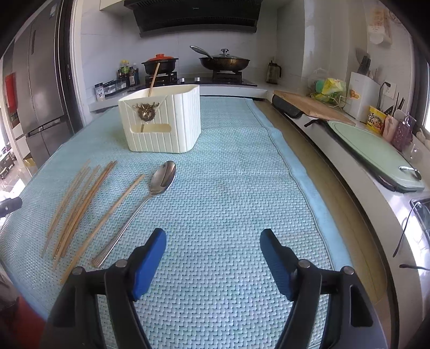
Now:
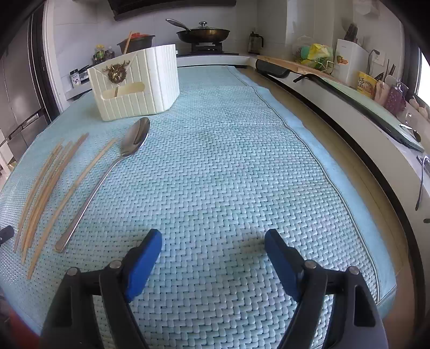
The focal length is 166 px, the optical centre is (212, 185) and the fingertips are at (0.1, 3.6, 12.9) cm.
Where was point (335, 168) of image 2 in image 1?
[326, 217]
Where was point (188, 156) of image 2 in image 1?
[206, 202]
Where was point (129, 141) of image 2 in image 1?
[157, 182]
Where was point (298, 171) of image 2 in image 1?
[293, 222]
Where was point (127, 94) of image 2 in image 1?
[154, 132]
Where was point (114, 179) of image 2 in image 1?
[145, 214]
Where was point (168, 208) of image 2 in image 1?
[189, 245]
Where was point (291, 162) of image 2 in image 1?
[288, 213]
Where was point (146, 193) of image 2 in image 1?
[172, 231]
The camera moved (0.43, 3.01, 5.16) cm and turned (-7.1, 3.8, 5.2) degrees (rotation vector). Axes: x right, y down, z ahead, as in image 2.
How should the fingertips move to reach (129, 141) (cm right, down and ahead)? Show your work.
Same point in image 1: (157, 182)
Lens distortion: too large to triangulate
Depth by eye ~ 18.7 cm
Right of the camera ~ -10.7 cm
Down from the camera ~ -5.7 cm
Offset = (right, down, depth) - fingertips = (-10.7, -5.7, 18.7) - (0.1, 3.6, 12.9) = (-10.8, -9.3, 5.8) cm
Between the fingers? no
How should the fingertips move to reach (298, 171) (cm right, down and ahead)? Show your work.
Same point in image 1: (293, 222)
Lens distortion: too large to triangulate
Depth by eye ~ 16.6 cm
Right of the camera ~ 9.6 cm
Down from the camera ~ -1.5 cm
Offset = (right, down, depth) - fingertips = (9.6, -1.5, 16.6) - (0.1, 3.6, 12.9) = (9.5, -5.1, 3.7) cm
Between the fingers? no
